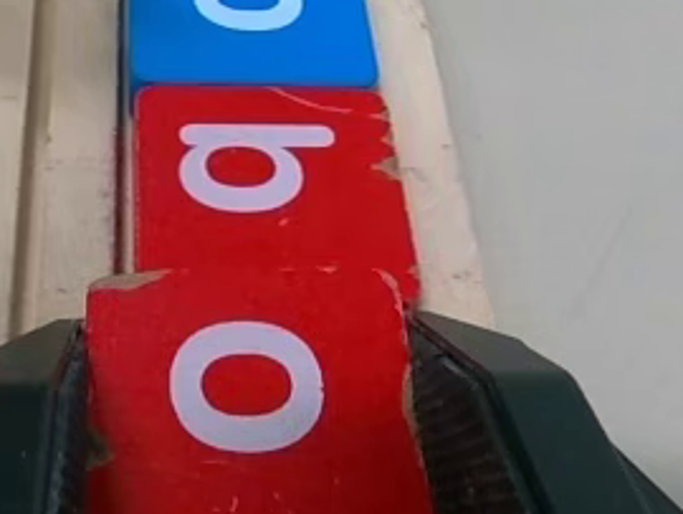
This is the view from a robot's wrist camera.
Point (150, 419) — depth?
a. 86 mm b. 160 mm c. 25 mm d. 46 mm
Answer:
a.
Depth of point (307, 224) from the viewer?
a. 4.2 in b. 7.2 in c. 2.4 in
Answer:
a.
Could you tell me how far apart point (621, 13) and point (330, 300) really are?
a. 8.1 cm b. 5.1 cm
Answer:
a.
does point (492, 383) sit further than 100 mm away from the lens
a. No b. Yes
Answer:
a.
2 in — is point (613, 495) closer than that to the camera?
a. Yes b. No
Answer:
b.
